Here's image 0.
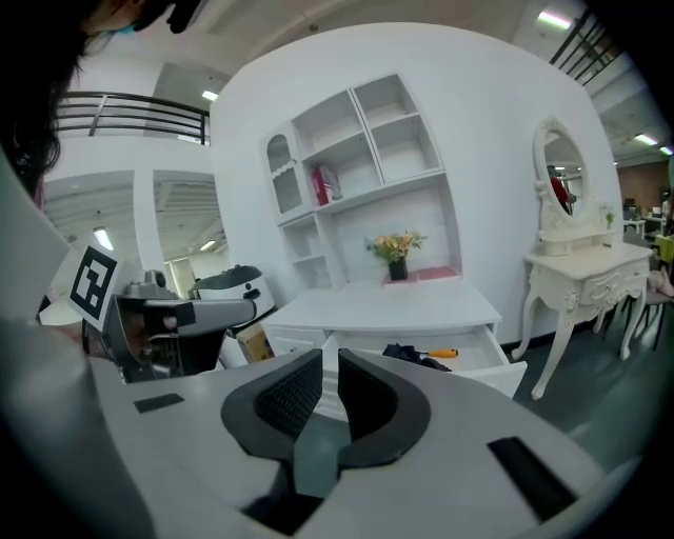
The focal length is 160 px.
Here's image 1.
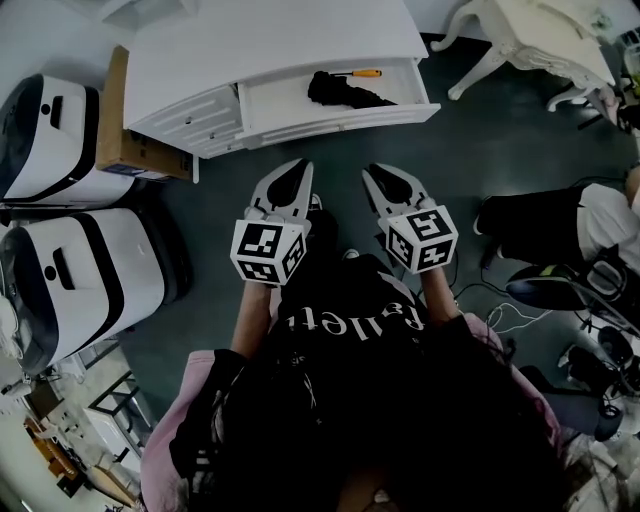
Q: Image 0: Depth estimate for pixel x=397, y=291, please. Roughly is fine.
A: The camera is 76 cm from pixel x=397, y=291.
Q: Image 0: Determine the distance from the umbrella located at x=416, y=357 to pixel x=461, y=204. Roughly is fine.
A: Just about 68 cm.
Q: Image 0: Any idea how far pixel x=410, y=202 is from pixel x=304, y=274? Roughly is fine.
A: It's about 85 cm.
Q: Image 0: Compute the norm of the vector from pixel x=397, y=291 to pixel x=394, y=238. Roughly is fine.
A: About 26 cm.
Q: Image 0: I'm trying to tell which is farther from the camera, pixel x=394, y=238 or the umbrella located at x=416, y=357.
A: Looks like pixel x=394, y=238.
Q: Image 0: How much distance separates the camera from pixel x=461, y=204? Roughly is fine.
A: I'd say 59 cm.
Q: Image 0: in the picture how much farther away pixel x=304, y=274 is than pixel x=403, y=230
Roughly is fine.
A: That's about 21 cm.
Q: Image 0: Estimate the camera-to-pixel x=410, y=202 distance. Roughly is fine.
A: I'd say 87 cm.
